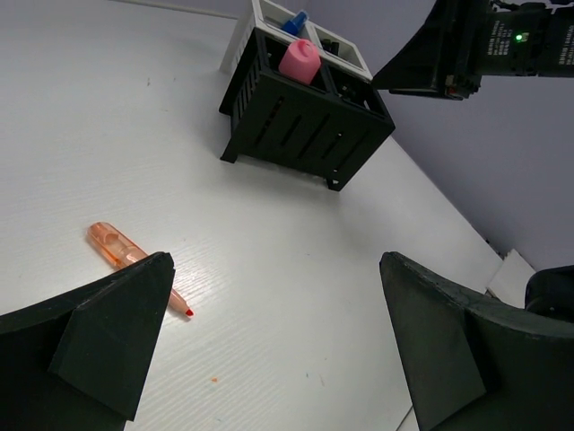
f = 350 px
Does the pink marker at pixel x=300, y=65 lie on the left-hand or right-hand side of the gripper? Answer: Right, judging by the image.
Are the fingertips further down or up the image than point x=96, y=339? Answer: The fingertips are further up in the image.
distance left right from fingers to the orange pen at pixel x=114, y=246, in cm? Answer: That's 14.6 centimetres to the left.
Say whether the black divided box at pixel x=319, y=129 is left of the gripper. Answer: No
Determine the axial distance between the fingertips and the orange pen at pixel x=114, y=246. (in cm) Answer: Something like 9.2 centimetres.
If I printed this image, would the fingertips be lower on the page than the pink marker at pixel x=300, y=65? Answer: Yes.
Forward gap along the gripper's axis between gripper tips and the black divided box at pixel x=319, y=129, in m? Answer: 0.276 metres more.
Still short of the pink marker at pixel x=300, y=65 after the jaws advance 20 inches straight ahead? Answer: No
